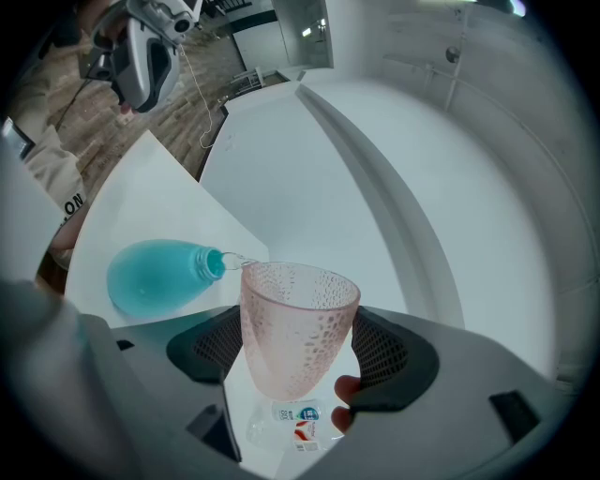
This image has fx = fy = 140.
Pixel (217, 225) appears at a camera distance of 0.33 metres.
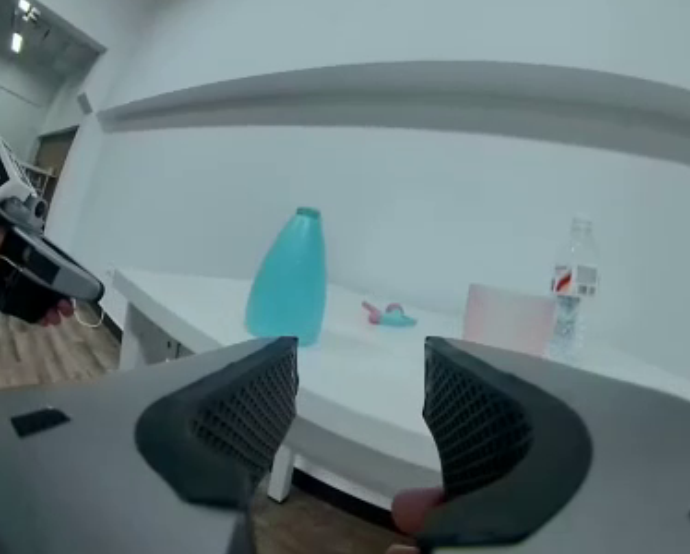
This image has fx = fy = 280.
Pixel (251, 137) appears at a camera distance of 1.12 metres.
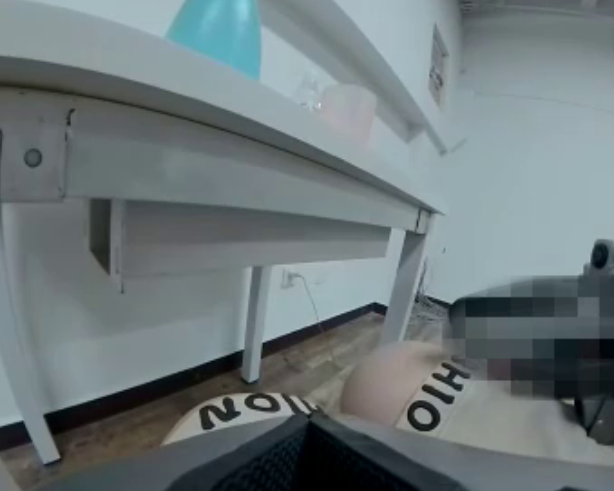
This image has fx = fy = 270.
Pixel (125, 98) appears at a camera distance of 0.12 metres.
